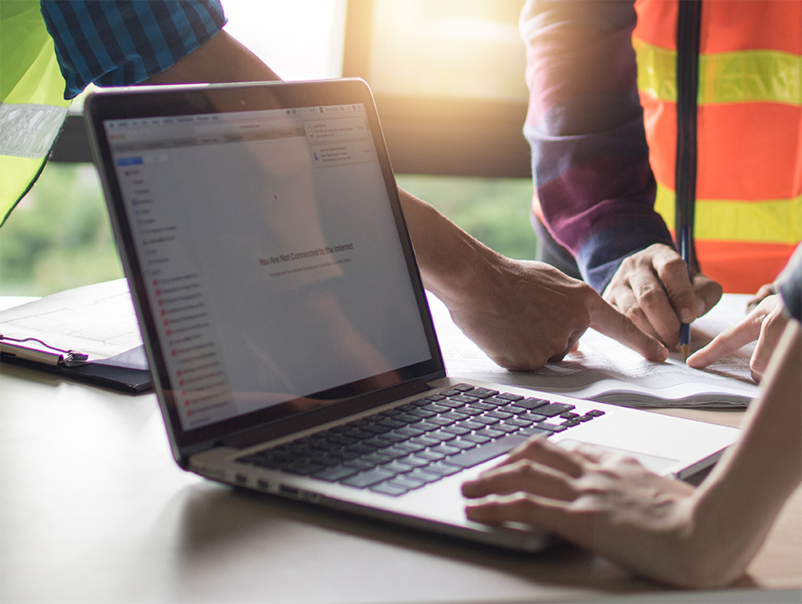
What's the depth to the screen bezel @ [134, 270]? Use a full sentence. -> Relative to the camera, the screen bezel @ [134, 270] sits at a depth of 0.607 m.
Please determine whether the paper document @ [618, 367] is closer to the camera than the laptop keyboard @ [421, 438]. -> No.
Please give distance of the laptop keyboard @ [421, 438] from the laptop screen @ [267, 256]. Use a full sentence. -> The laptop keyboard @ [421, 438] and the laptop screen @ [267, 256] are 0.146 m apart.
Give me the range from the camera to the laptop screen @ [267, 256]. Use a full sentence. -> The laptop screen @ [267, 256] sits 0.669 m from the camera.
So how far is the screen bezel @ [134, 270] from the open notebook @ [316, 310]? Use a full sentence. -> A straight line from the screen bezel @ [134, 270] to the open notebook @ [316, 310] would be 0.123 m long.
